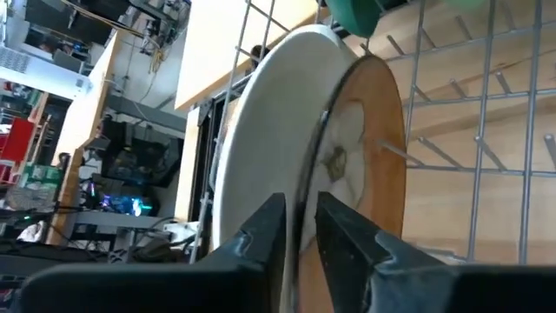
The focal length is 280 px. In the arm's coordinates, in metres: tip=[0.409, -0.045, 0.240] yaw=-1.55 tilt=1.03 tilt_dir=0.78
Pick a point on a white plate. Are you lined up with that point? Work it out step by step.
White plate: at (298, 74)
Where the gripper would land if lowered vertically: (487, 228)
Error right in the image ≈ -0.037 m
Error up in the image ≈ 0.091 m
Image right, in the arm's axes = (cos(yaw), sin(yaw)) = (cos(-1.55), sin(-1.55)) = (0.021, -1.000)
Image up, in the arm's axes = (-sin(yaw), cos(yaw)) = (1.000, 0.021)
Move = error right * image right + error up * image up = -0.037 * (0.021, -1.000) + 0.091 * (1.000, 0.021) = (0.090, 0.039) m
New position = tip + move = (0.409, -0.045) + (0.090, 0.039) = (0.499, -0.006) m
Length of the move = sqrt(0.090^2 + 0.039^2) = 0.098 m
Lined up (within 0.02 m)? 0.098 >= 0.02, so no
